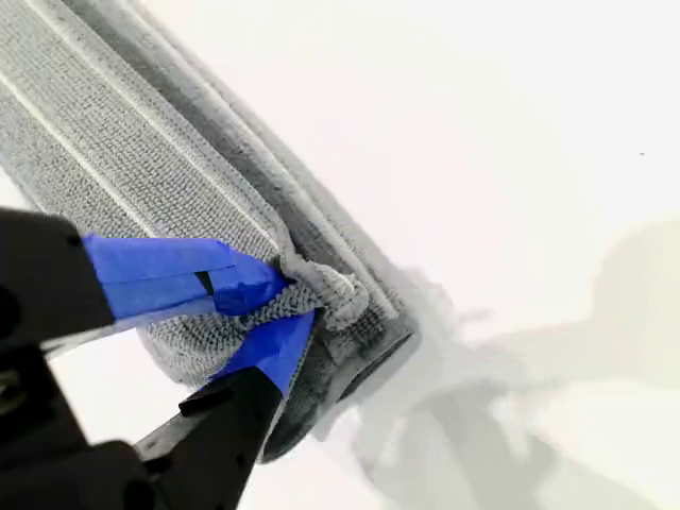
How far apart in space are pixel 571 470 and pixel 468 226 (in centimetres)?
9.0

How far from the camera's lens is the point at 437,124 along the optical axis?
0.507 feet

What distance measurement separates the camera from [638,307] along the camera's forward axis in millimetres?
142

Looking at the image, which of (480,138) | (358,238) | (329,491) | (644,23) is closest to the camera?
(644,23)

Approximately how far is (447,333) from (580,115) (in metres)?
0.082

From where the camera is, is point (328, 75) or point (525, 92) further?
point (328, 75)

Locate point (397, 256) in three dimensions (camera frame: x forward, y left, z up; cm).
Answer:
(17.2, -1.9, -0.1)

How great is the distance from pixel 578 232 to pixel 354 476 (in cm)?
13.7

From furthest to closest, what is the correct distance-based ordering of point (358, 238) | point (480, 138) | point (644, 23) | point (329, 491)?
point (329, 491) > point (358, 238) > point (480, 138) > point (644, 23)

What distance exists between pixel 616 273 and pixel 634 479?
2.72 inches

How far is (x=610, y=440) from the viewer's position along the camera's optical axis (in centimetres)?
15.5

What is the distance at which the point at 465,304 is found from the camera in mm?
165

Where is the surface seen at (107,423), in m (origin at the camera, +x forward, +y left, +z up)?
(0.282, 0.138, -0.099)

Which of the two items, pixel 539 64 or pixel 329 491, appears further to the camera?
pixel 329 491

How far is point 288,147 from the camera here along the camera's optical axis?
181 mm

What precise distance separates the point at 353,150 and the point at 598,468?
0.135m

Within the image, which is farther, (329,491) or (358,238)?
(329,491)

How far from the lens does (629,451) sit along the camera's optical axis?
15.3 centimetres

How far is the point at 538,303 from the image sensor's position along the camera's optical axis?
0.507 ft

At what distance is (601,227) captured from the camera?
141 mm

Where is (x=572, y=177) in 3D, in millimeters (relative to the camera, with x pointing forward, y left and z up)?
(141, -67, 22)

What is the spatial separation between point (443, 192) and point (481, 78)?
3.7 centimetres

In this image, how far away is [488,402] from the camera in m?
0.171
